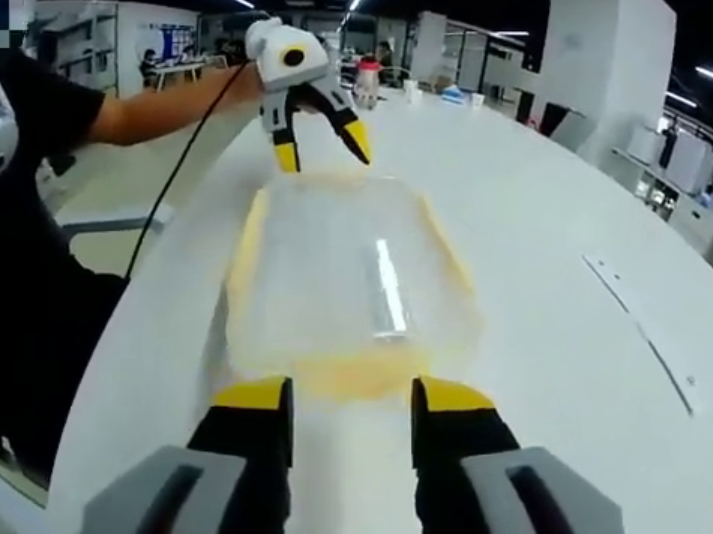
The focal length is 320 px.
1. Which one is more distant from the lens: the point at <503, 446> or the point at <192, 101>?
point at <192, 101>
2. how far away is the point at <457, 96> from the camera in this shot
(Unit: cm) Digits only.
148.4
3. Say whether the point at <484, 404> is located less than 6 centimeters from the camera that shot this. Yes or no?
no
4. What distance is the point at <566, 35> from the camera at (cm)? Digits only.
200.0
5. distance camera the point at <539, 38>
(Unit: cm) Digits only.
240.6
